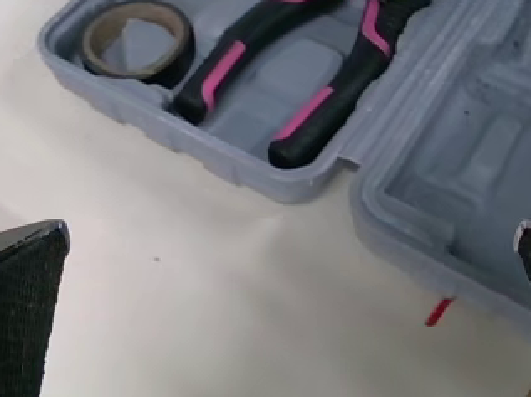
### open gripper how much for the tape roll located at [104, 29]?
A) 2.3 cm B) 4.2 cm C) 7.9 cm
B

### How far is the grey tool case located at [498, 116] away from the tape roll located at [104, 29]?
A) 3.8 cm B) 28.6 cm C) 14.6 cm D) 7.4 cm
C

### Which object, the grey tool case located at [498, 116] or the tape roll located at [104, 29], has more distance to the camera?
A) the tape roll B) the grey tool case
A

